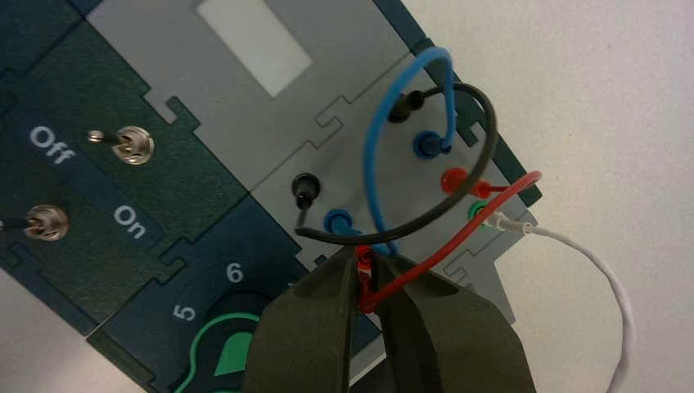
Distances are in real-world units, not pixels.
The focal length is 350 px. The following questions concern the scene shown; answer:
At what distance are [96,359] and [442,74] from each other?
0.720 feet

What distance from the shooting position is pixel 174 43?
149mm

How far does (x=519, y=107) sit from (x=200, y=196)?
22.9 cm

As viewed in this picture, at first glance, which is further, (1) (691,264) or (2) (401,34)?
(1) (691,264)

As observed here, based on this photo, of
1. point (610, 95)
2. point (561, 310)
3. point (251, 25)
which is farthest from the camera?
point (561, 310)

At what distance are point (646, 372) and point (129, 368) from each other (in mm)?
408

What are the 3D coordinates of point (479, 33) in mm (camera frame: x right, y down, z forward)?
(98, -116, 245)

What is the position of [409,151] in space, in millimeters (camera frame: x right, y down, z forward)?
(32, -22, 166)

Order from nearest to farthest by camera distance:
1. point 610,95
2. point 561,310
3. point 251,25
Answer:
point 251,25 → point 610,95 → point 561,310

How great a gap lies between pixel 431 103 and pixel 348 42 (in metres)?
0.047

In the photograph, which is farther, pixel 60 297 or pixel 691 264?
pixel 691 264

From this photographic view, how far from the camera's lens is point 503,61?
249 millimetres

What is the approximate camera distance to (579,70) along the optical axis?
255 mm

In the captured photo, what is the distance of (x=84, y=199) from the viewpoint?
0.157 metres

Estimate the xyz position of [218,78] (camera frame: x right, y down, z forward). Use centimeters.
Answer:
(-5.5, -5.3, 15.3)

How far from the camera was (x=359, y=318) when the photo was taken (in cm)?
18.0

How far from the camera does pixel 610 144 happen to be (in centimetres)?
26.8

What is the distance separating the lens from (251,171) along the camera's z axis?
161 millimetres

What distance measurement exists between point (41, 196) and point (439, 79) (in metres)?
0.188

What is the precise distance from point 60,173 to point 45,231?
0.085 feet

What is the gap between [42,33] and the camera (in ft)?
0.470

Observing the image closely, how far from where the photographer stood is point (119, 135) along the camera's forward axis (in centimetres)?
15.0

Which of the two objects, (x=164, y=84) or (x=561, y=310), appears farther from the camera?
(x=561, y=310)
